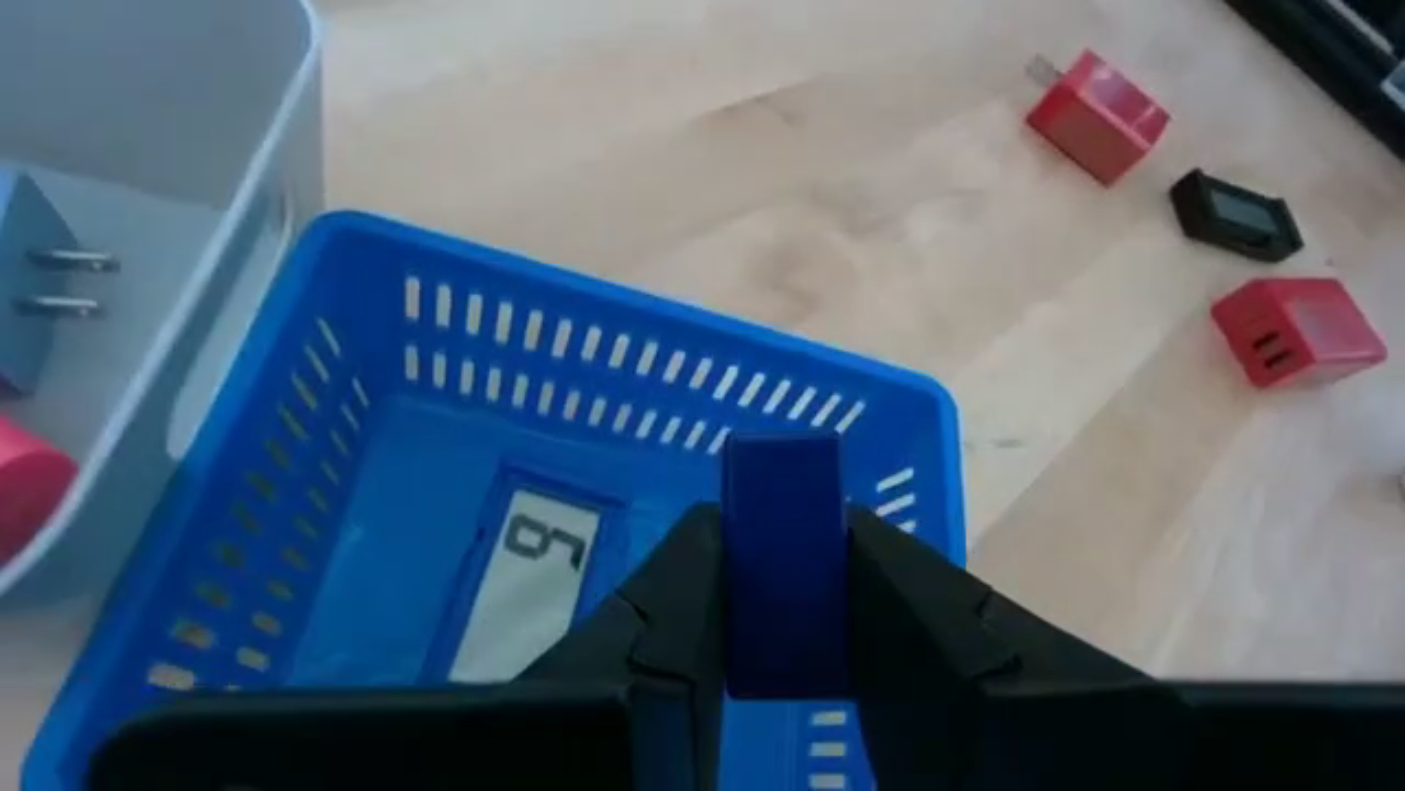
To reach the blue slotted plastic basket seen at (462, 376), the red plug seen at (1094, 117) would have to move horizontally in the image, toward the left.
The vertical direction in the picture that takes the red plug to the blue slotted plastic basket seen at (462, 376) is down.
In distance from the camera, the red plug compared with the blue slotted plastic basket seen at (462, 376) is farther.
